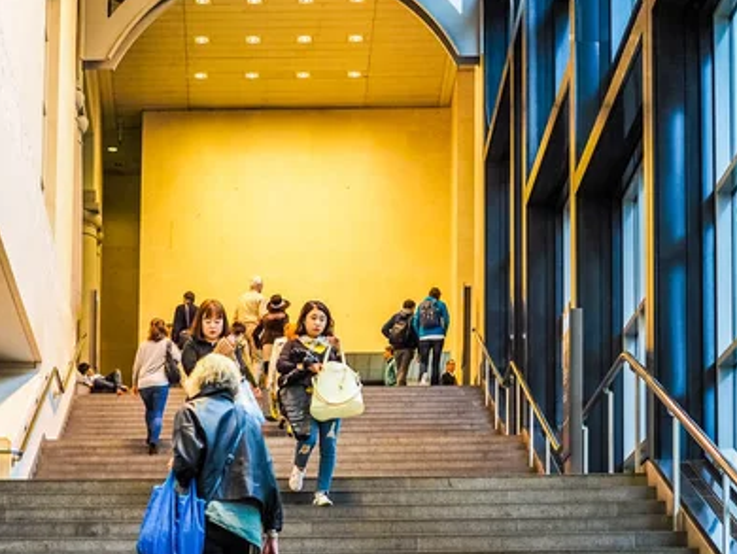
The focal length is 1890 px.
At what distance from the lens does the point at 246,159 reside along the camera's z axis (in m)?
36.9

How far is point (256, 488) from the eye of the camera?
7809 millimetres

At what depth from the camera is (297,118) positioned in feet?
121

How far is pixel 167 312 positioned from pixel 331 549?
26.7 meters

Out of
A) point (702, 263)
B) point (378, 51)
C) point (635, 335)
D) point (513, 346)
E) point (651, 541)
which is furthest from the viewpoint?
point (378, 51)

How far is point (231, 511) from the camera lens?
25.4 feet

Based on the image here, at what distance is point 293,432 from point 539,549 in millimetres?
2192

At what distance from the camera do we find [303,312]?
1244cm

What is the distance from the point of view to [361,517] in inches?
449

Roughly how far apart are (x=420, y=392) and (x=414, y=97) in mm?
15153

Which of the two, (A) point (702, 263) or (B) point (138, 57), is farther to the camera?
(B) point (138, 57)

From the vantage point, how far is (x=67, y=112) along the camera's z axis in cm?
2427

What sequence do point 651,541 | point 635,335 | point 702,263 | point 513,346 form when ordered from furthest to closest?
point 513,346 → point 635,335 → point 702,263 → point 651,541

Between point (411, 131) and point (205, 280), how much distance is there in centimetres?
497

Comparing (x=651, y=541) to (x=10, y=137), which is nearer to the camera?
(x=651, y=541)

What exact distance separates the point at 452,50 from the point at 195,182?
35.7 feet

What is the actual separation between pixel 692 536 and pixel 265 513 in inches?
140

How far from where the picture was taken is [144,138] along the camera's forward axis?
121 feet

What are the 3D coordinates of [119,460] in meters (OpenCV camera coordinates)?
(-2.25, 1.66, 17.07)

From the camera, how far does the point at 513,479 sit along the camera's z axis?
1245 cm

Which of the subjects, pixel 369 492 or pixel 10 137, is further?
pixel 10 137

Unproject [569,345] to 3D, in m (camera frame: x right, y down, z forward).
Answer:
(1.57, 0.53, 14.73)

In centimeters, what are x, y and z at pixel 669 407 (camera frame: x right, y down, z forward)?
(173, 75, 1083)
